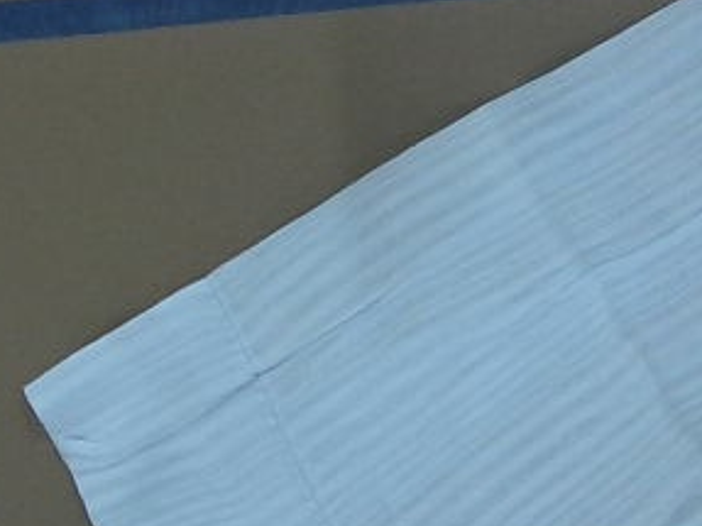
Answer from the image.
Q: Find the depth of point <465, 385>.
(a) 8.4 centimeters (b) 27.9 centimeters (c) 15.3 centimeters (d) 4.6 centimeters
A: b
Q: Estimate how far from the lens point <177, 424> is.
(a) 26.3 centimeters (b) 15.0 centimeters
A: a
Q: What's the z-distance of point <458, 407> from the camera?
(a) 27.9 centimeters (b) 47.8 centimeters
A: a
Q: How far does point <69, 333> lie from the point of view of this shot?
(a) 55.1 centimeters (b) 26.1 centimeters (c) 12.4 centimeters (d) 5.9 centimeters
A: b
Q: How far from point <282, 196> is point <69, 333>?
(a) 11.4 centimeters (b) 6.0 centimeters (c) 21.8 centimeters
A: b
